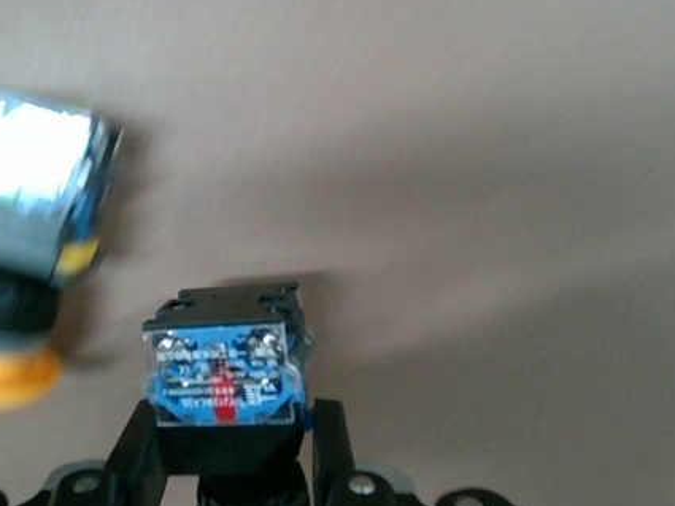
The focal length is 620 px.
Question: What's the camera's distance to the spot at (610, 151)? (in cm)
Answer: 18 centimetres

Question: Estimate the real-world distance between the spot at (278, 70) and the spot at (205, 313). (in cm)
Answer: 7 centimetres

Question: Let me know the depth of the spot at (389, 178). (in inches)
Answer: 7 inches

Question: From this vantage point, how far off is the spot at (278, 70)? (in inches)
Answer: 7 inches

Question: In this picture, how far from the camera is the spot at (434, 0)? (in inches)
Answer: 7 inches

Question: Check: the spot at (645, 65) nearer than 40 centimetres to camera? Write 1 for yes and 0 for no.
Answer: 1

